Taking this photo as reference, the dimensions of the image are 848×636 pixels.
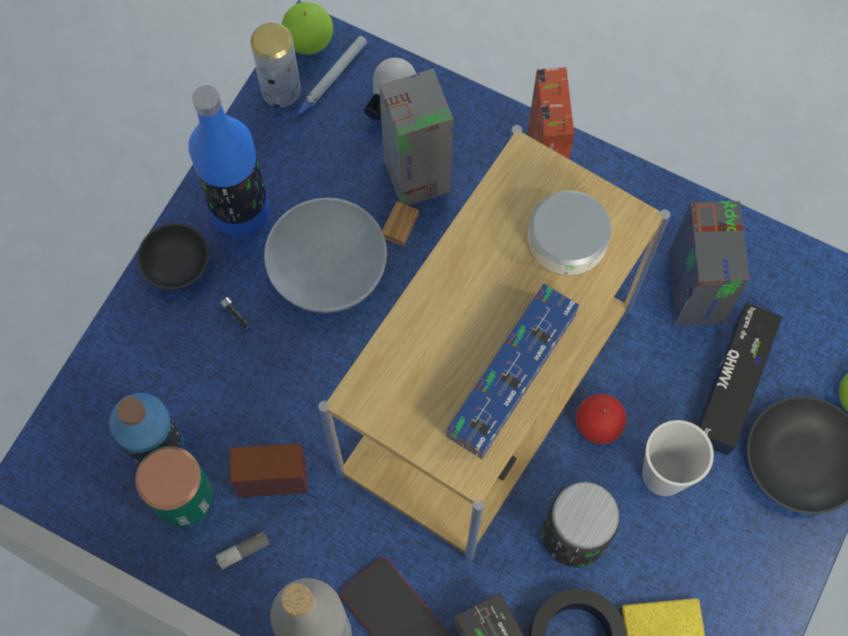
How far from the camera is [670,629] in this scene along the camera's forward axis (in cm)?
158.9

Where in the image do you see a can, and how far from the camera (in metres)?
[275, 64], 1.735 metres

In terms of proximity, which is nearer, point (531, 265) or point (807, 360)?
point (531, 265)

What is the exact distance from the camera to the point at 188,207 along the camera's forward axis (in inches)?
70.70

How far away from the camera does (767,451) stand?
1.68 metres

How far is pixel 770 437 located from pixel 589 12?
1353mm

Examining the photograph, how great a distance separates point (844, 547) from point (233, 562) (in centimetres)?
126.3

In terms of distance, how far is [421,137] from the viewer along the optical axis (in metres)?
1.63

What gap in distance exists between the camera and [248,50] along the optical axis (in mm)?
2766

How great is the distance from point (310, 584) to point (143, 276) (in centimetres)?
50.6

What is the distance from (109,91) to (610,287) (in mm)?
1592

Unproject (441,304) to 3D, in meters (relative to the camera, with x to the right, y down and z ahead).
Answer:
(0.018, -0.014, 1.431)

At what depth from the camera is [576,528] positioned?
5.024 feet

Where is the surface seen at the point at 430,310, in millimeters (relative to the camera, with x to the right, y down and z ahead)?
(6, -8, 1429)

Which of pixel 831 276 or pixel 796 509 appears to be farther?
pixel 831 276

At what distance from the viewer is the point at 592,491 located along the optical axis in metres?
1.54

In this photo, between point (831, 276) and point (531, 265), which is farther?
point (831, 276)

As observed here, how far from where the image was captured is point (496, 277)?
1.44 meters
